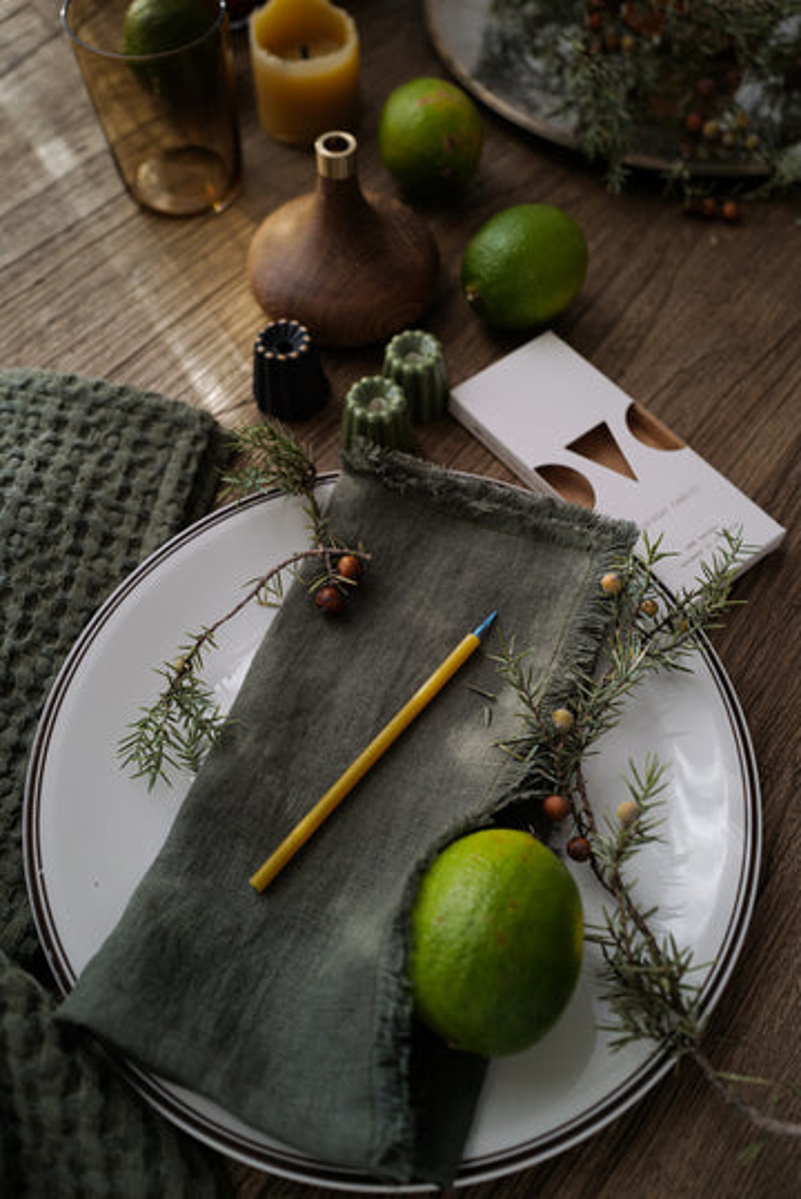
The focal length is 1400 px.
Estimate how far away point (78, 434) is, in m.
0.592
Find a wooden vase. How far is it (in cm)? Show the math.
Position in the image: (343, 256)
Opposite edges: (314, 143), (390, 334)
Span in pixels = √((390 − 314)² + (334 − 143)²) = 206 px
Real span ≈ 9.2 cm
Depth = focal length × real span / span in pixels = 1400 × 9.2 / 206 = 62.5 cm
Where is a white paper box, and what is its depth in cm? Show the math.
Position in the image: (606, 457)
Opposite edges: (481, 372), (762, 555)
Span in pixels = √((762 − 481)² + (555 − 372)²) = 335 px
Real span ≈ 14.4 cm
Depth = focal length × real span / span in pixels = 1400 × 14.4 / 335 = 60.2 cm
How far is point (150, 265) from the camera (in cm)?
69.0
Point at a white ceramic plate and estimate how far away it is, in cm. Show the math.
Position in the image: (132, 828)
Opposite edges: (45, 721), (726, 968)
Span in pixels = √((726 − 45)² + (968 − 721)²) = 724 px
Real span ≈ 25.8 cm
Depth = focal length × real span / span in pixels = 1400 × 25.8 / 724 = 49.9 cm
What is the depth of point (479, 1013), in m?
0.428
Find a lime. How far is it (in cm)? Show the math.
Position in the image: (495, 942)
Opposite edges: (481, 1055), (508, 830)
Span in pixels = √((508 − 481)² + (1055 − 830)²) = 227 px
Real span ≈ 7.0 cm
Depth = focal length × real span / span in pixels = 1400 × 7.0 / 227 = 43.2 cm
